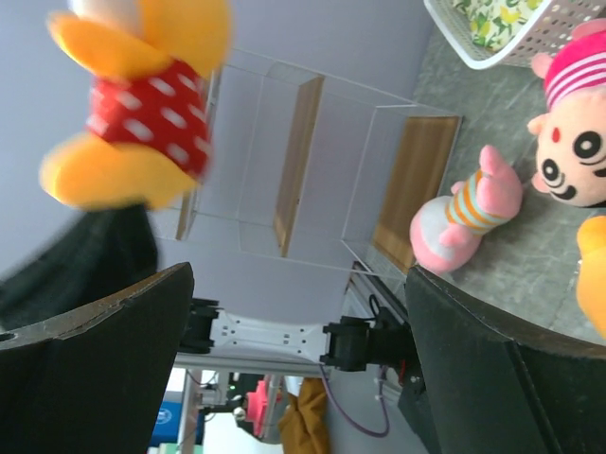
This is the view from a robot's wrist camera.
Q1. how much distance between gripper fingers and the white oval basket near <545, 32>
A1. approximately 43 cm

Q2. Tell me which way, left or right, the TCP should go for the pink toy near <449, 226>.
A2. right

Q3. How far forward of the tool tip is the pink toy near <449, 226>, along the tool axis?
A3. approximately 23 cm

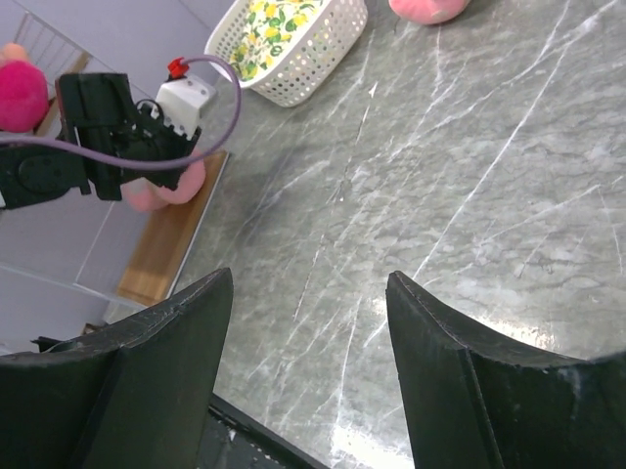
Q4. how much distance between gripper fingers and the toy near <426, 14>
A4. approximately 42 cm

